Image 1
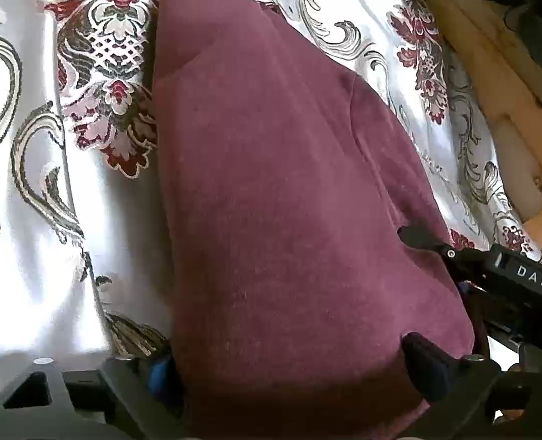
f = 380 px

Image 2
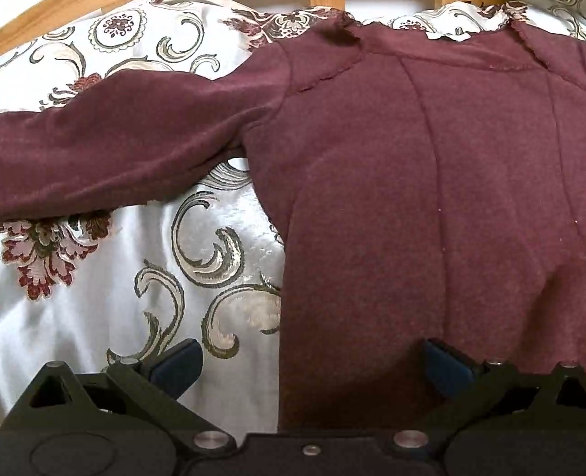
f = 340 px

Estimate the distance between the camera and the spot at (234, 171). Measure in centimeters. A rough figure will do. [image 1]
It's roughly 14 cm from the lens.
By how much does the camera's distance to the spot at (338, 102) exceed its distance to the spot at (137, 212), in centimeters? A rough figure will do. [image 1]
Something like 7 cm.
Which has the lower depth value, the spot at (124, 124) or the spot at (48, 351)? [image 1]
The spot at (48, 351), by the look of it.
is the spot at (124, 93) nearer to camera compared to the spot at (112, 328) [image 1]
No.
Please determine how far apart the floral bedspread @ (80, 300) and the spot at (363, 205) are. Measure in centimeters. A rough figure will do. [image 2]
They're about 17 cm apart.
